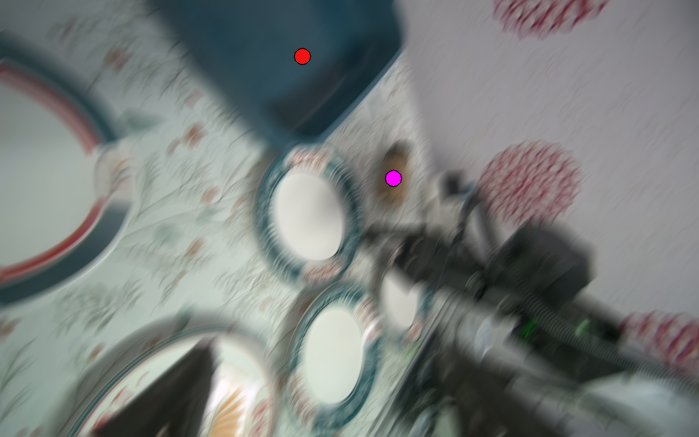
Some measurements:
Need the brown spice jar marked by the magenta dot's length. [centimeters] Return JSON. {"estimate_cm": 11.4}
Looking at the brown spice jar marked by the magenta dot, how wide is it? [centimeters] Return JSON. {"estimate_cm": 5.5}
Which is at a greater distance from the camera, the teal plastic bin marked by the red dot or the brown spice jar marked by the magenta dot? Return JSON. {"estimate": "brown spice jar"}
